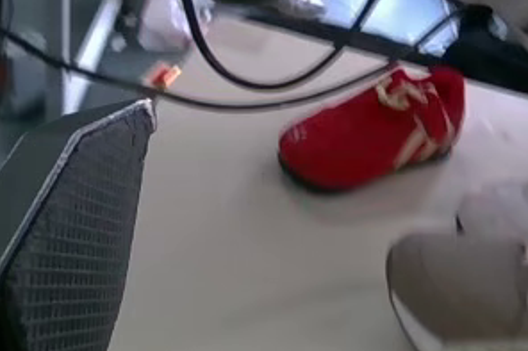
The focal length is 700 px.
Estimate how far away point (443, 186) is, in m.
0.547
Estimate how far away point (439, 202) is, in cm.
53.0
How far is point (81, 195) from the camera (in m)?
0.077
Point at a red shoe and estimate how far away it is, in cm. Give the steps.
Position in the image: (400, 123)
Opposite edges: (362, 93), (390, 173)
Span in pixels = sqrt((390 - 362)^2 + (173 - 93)^2) = 85 px
True span ≈ 6.7 cm
Distance = focal length * true span / span in pixels = 700 * 6.7 / 85 = 55.2 cm
